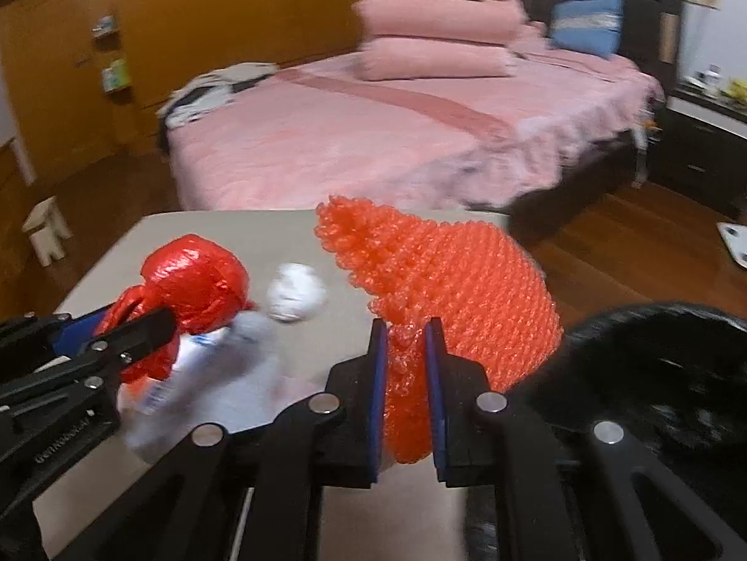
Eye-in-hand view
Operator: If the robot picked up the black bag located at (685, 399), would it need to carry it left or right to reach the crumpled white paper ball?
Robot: left
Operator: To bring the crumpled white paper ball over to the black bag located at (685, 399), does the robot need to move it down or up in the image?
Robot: down
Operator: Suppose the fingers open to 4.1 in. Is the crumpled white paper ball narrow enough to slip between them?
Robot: yep
